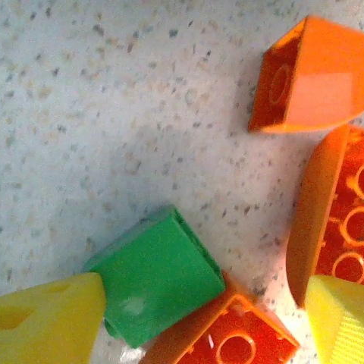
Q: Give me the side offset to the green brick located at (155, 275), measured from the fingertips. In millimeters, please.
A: 15 to the left
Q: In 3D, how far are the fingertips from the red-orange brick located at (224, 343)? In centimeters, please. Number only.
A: 2.3
